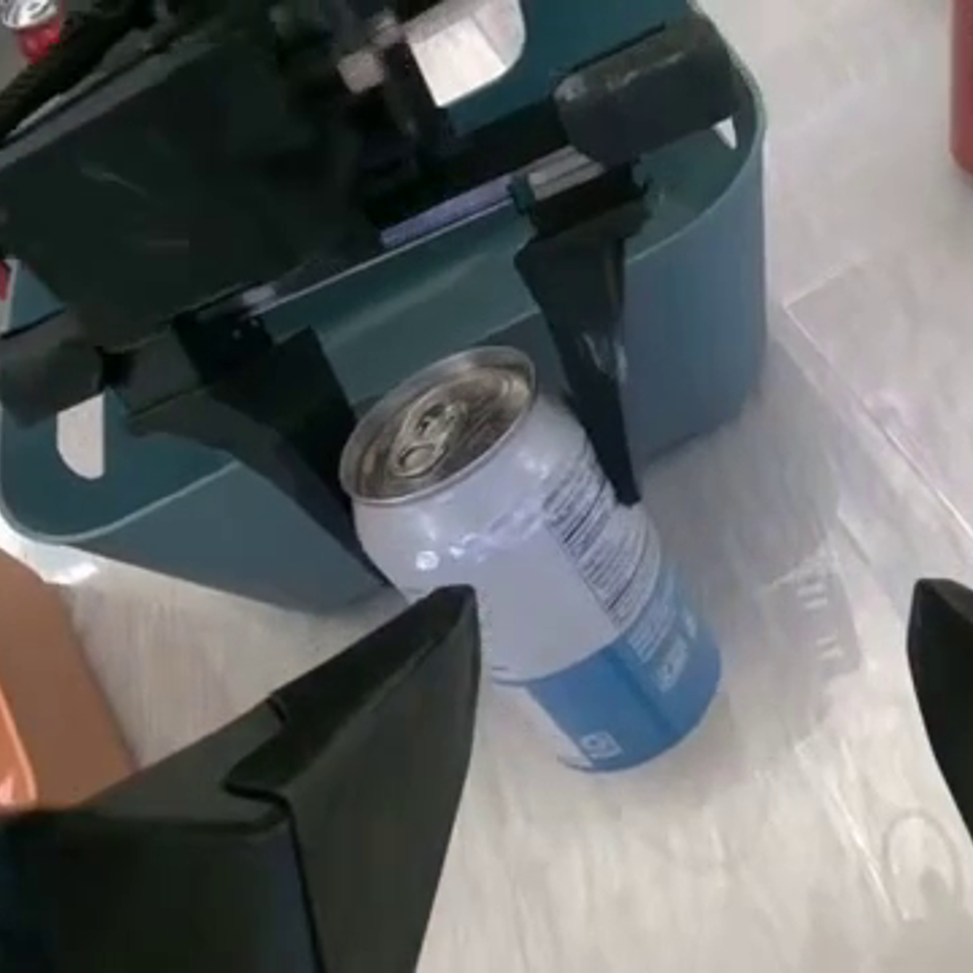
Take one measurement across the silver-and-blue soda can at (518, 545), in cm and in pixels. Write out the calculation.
Physical size ≈ 12.7 cm
Edge pixels: (395, 389), (675, 744)
Size in the image = sqrt((675 - 395)^2 + (744 - 389)^2) = 452 px
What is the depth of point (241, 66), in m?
0.126
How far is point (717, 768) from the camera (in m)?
0.298
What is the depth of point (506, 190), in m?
0.198
